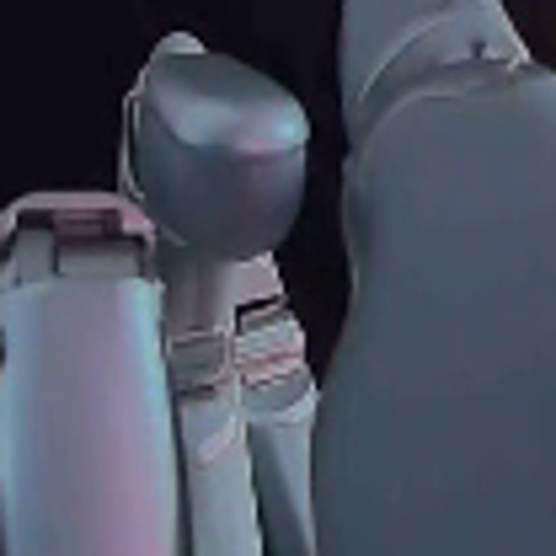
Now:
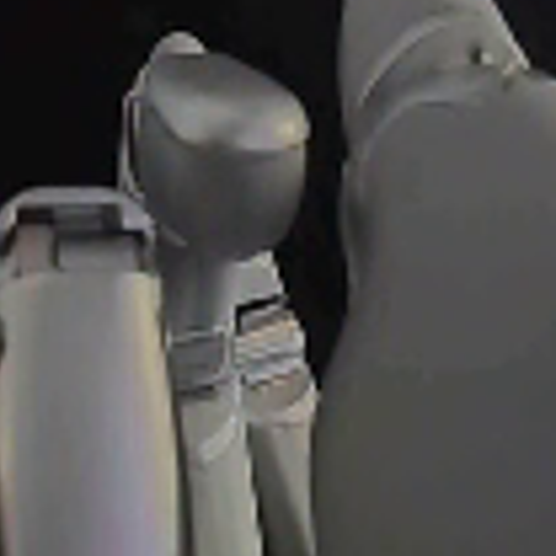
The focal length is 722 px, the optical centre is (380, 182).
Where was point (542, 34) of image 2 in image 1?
[524, 11]
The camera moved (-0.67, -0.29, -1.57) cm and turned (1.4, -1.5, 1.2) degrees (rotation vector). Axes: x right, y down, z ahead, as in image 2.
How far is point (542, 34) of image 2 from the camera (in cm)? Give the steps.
Match in image 1: (524, 11)
Lens distortion: too large to triangulate
Estimated depth ≈ 95.7 cm
